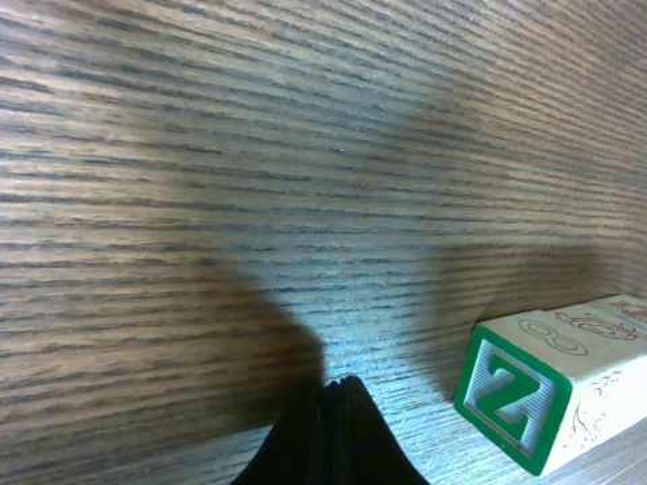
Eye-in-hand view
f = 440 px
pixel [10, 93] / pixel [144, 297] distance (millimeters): 34
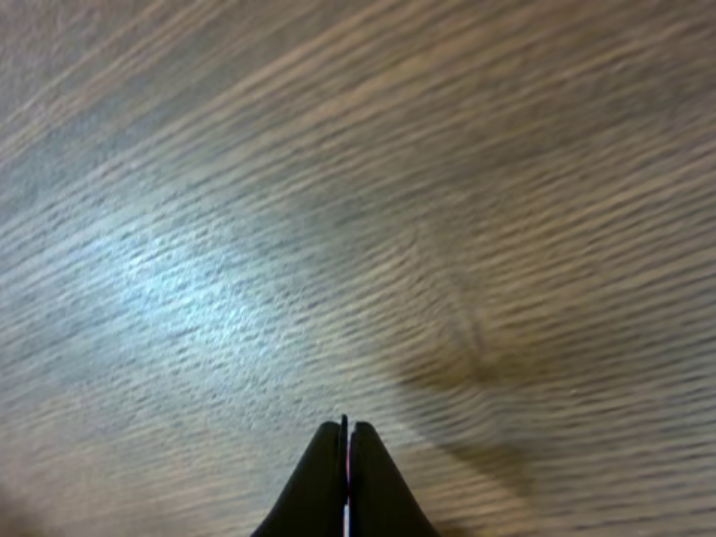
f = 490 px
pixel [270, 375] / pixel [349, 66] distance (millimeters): 73
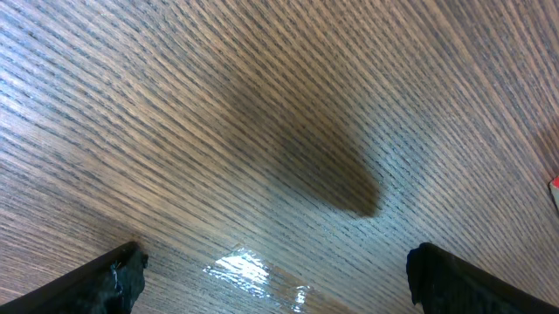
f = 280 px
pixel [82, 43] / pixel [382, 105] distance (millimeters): 83
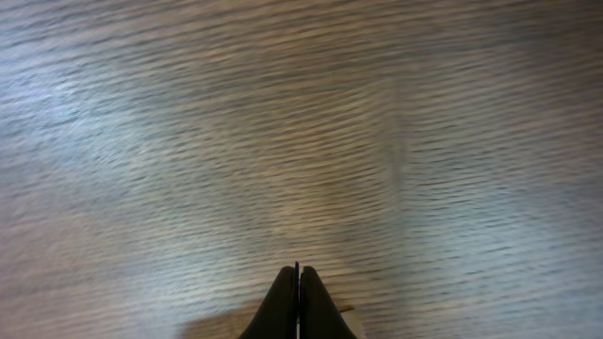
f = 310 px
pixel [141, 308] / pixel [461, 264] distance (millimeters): 131
